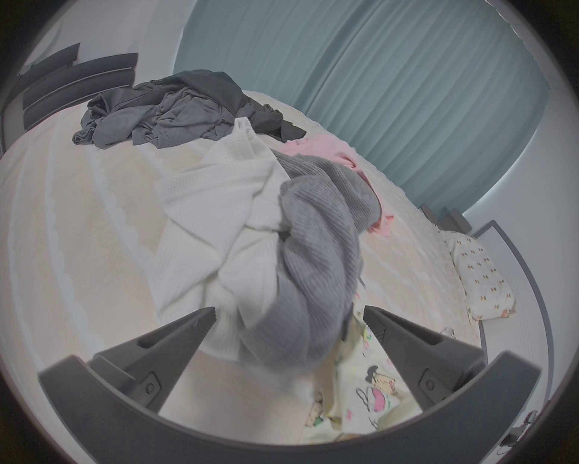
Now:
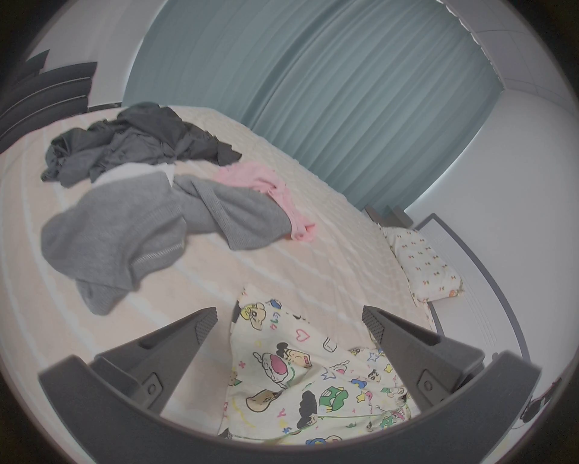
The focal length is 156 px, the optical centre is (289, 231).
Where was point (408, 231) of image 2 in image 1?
[467, 238]
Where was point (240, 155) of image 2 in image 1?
[304, 132]
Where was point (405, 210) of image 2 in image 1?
[464, 214]
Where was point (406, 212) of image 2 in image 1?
[465, 216]
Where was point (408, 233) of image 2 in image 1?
[468, 240]
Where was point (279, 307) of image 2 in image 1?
hidden
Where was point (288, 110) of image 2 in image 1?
[344, 96]
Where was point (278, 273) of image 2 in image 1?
[364, 272]
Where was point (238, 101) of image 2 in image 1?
[290, 86]
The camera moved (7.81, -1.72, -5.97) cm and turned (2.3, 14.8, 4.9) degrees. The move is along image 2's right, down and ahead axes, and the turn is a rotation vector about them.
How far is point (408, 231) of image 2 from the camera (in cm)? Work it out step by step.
Same point in image 1: (467, 238)
Lens distortion: too large to triangulate
Depth: about 104.1 cm
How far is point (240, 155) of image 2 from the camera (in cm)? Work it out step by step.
Same point in image 1: (304, 132)
Lens distortion: too large to triangulate
Depth: about 48.4 cm
